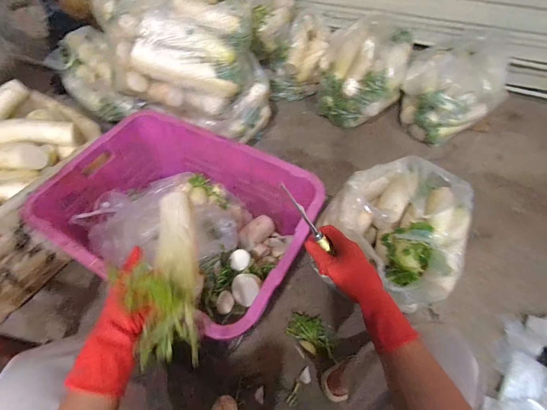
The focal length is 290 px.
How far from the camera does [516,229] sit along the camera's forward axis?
101.7cm

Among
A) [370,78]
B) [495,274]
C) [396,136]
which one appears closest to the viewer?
[495,274]

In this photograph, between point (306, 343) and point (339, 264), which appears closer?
point (339, 264)

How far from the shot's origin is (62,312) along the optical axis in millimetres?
886

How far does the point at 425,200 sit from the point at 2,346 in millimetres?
1115

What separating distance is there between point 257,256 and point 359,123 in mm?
829

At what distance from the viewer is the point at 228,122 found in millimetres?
1068

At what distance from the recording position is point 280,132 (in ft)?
4.28

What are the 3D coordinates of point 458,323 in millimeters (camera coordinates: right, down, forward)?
(568, 363, 876)

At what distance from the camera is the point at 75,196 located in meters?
0.82

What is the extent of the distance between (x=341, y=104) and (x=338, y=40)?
27.3cm

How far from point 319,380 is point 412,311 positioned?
1.121 feet

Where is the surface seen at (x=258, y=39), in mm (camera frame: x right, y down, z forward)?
(-65, -698, 1203)

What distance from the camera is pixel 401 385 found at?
1.216ft

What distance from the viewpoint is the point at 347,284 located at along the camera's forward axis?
1.393ft

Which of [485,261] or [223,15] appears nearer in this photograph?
[223,15]

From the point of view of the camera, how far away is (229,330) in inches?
22.26

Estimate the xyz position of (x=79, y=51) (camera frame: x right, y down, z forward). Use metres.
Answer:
(-0.775, -0.613, 1.142)

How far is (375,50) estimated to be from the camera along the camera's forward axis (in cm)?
112.5

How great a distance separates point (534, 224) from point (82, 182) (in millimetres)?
1497

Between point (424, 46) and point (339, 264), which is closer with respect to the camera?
point (339, 264)

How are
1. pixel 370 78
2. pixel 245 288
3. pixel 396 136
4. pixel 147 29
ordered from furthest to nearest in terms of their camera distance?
pixel 396 136
pixel 370 78
pixel 147 29
pixel 245 288

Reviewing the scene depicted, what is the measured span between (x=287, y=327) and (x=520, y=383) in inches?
25.12
